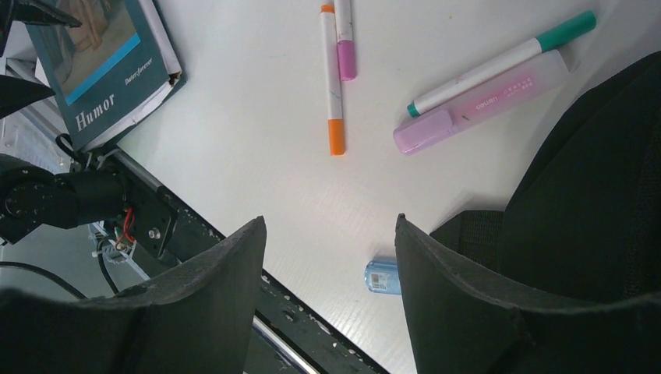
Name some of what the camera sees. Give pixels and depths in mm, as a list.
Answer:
- pink highlighter (475, 105): 230 mm
- green-capped pen (499, 62): 225 mm

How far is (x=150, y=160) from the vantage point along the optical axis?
0.40 m

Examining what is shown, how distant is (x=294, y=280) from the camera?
334mm

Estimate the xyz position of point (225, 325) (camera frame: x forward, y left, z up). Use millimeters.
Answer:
(93, 30, -39)

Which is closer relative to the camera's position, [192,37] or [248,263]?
[248,263]

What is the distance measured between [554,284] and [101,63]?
46.3cm

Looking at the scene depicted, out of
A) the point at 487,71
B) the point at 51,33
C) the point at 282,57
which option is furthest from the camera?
the point at 51,33

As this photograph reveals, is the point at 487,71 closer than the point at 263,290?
Yes

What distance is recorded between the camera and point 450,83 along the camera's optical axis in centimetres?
24.1

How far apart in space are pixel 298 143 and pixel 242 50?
4.29 inches

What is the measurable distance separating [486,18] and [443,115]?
2.83 inches

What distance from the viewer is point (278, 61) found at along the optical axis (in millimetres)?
307

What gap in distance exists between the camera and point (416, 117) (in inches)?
10.21

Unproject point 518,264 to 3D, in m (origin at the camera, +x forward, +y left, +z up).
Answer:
(0.210, -0.117, -0.049)

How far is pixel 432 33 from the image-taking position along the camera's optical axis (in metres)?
0.25

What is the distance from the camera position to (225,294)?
0.305ft

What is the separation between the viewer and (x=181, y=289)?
0.07 metres

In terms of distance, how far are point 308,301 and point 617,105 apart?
28.0 centimetres
